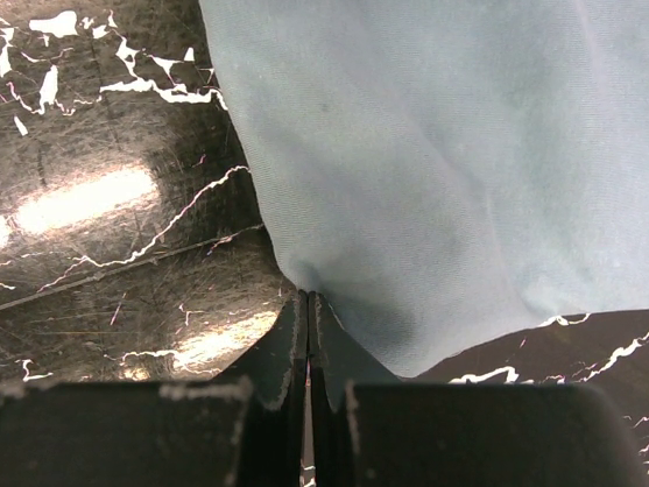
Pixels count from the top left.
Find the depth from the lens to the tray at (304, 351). not in frame
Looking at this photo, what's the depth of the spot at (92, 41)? 14.9 centimeters
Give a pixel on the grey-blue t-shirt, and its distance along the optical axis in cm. (459, 133), 17.9 centimeters
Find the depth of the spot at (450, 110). 17.5 centimeters
